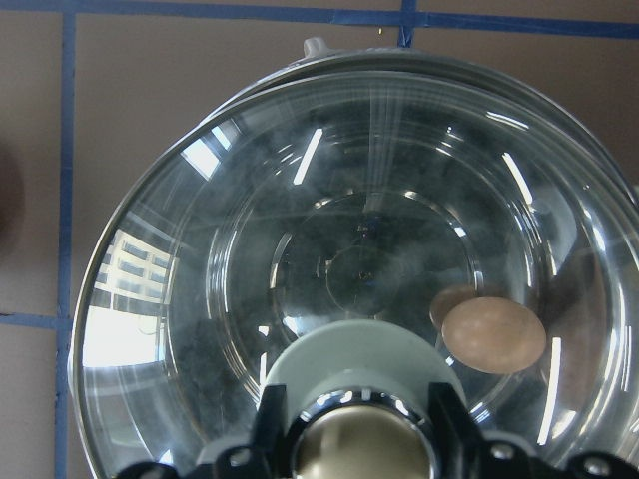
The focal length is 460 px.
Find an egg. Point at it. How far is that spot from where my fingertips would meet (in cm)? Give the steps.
Where the fingertips would meet: pixel (356, 409), depth ~ 16.0 cm
Egg: pixel (493, 334), depth ~ 25.1 cm
Forward = object depth - fingertip depth = 25.1 - 16.0 = 9.1 cm
Right of the fingertips ~ 8.1 cm
Down from the fingertips ~ -0.7 cm
Distance = sqrt(forward**2 + right**2 + down**2) = sqrt(9.1**2 + 8.1**2 + (-0.7)**2) = 12.2 cm
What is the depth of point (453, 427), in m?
0.126
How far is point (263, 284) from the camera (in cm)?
27.3
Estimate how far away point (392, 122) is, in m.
0.218
